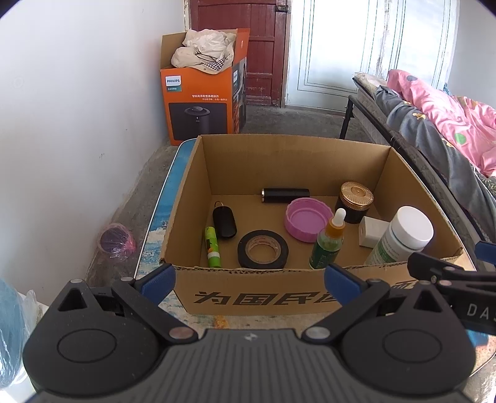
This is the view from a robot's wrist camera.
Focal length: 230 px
Query: The orange carton at (201, 99) stays put; to reach it, must the green dropper bottle at (329, 243) move farther from the camera or closer to it?
Result: farther
Query: To get the orange carton at (201, 99) onto the black key fob at (224, 222), is the required image direction down or up?
Result: down
Query: To get to the orange carton at (201, 99) in this view, which way must the pink lid at (307, 223) slide, left or right?
Result: left
Query: So to get the open cardboard box at (260, 293) to the green tube at (212, 247), are we moving it closer to the camera or farther from the camera?
Result: farther
Query: Does sliding the black key fob at (224, 222) across to the white-capped bottle at (400, 239) bring it closer to the camera or take it farther from the camera?
Result: closer
Query: Tell me whether the open cardboard box at (260, 293) is left or right of the small white block at (372, 232) in the image.
Result: left
Query: In which direction, left or right, would the gold lid at (356, 201) need to slide to be horizontally centred in this wrist-camera image?
Result: left
Query: When the black tape roll at (263, 250) is moved to the gold lid at (356, 201), does it go right or left in the photo?
Result: right
